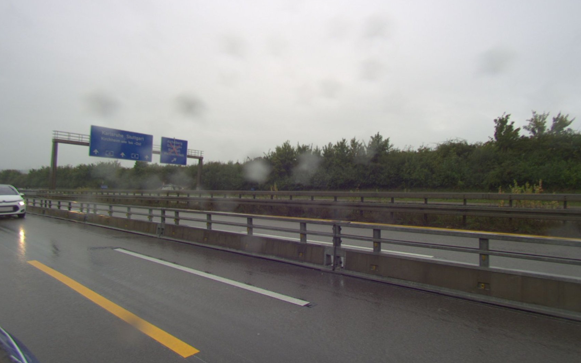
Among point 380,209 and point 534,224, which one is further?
point 380,209

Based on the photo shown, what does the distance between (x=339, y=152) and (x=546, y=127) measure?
73.9ft

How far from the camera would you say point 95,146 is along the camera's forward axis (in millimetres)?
48442

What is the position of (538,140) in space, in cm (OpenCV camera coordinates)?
(2355, -374, 3248)

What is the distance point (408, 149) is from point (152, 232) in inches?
1622

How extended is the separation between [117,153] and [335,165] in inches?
1269

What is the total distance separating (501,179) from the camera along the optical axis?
32084 millimetres

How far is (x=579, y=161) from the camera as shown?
29864mm

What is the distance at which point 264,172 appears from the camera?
54132 millimetres

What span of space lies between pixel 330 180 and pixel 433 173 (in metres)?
12.5

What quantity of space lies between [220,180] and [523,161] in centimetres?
4417

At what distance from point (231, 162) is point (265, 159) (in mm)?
10685

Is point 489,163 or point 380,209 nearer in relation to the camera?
point 380,209

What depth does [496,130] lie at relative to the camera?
3484 cm

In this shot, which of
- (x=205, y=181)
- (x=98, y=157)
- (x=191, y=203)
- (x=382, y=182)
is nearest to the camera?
(x=191, y=203)

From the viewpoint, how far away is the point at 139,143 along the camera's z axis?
53.3 metres

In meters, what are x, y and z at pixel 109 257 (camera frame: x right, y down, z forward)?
(-26.29, 10.79, 49.68)

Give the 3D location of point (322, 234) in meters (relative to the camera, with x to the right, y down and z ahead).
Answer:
(0.94, 1.49, 9.95)

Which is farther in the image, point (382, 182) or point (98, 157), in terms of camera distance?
point (98, 157)

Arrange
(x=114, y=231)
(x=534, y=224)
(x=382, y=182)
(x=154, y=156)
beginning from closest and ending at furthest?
1. (x=534, y=224)
2. (x=114, y=231)
3. (x=382, y=182)
4. (x=154, y=156)

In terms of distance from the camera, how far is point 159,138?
56431mm

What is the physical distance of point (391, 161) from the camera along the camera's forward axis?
40.0m

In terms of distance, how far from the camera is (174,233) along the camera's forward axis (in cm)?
924
